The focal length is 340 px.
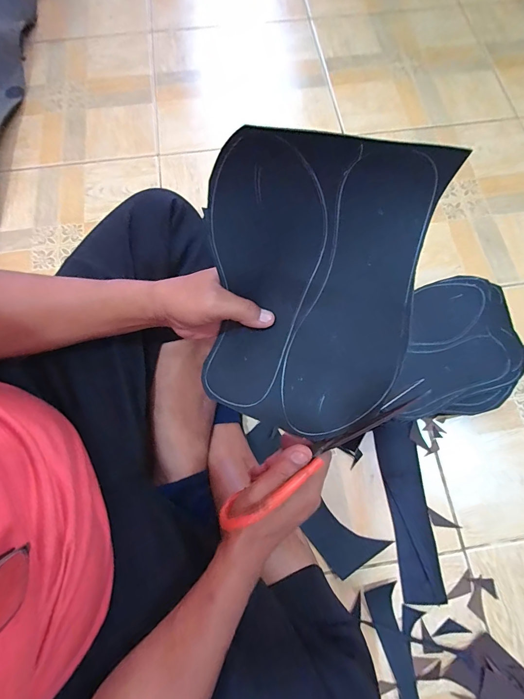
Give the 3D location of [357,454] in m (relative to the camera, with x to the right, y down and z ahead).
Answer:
(0.149, 0.164, 0.525)

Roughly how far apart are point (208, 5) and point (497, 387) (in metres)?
1.133

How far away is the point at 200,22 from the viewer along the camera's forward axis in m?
0.861

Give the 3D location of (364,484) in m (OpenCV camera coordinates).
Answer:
(0.156, 0.205, 0.511)

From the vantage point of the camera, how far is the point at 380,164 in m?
0.249

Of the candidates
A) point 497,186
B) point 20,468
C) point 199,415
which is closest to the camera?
point 20,468

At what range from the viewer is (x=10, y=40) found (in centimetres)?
81.0

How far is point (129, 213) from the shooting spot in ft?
1.362

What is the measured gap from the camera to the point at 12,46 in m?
0.806

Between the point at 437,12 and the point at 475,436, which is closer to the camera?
the point at 475,436

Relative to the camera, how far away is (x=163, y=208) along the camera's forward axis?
0.413 m

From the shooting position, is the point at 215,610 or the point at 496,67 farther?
the point at 496,67

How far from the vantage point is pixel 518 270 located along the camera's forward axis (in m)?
0.630

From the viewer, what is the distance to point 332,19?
83.9 centimetres

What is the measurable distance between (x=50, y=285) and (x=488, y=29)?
3.829 feet

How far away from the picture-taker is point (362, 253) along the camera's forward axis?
0.291 metres

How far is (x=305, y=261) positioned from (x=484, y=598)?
0.529 metres

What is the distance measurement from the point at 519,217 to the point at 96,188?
0.855 m

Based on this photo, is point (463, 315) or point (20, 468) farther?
point (463, 315)

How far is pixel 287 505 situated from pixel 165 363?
0.227m

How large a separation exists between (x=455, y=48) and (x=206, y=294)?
1.005 m

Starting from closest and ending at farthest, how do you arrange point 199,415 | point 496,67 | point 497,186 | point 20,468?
point 20,468 → point 199,415 → point 497,186 → point 496,67

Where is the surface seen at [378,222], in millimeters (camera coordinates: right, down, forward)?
(96, -104, 276)
